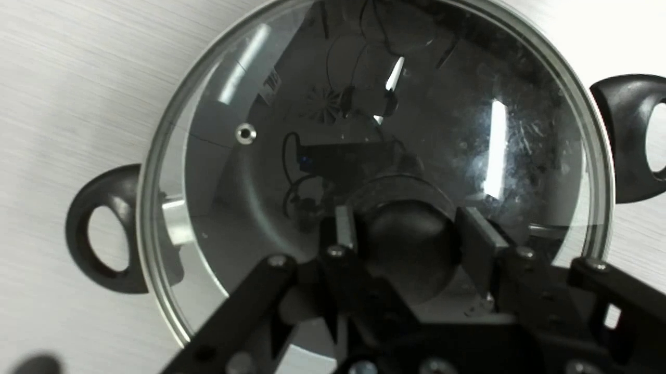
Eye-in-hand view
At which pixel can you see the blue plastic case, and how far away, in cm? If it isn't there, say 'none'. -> none
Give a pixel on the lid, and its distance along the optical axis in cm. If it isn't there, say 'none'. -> (364, 103), 21 cm
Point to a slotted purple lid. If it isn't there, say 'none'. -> none
